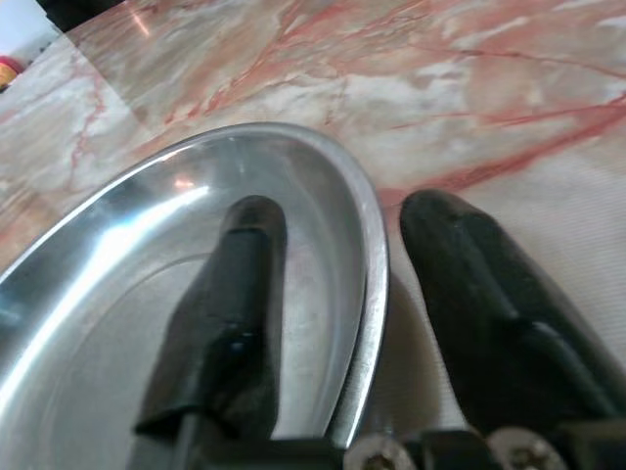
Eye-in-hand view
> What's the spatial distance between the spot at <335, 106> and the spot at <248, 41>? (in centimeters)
roughly 18.9 centimeters
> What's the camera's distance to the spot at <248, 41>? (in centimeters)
roughly 36.3 centimeters
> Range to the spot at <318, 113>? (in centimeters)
roughly 22.6 centimeters
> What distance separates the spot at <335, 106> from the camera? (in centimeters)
roughly 22.4 centimeters
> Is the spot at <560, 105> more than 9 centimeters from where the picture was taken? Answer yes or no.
yes
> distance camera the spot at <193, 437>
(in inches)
roughly 2.4 inches
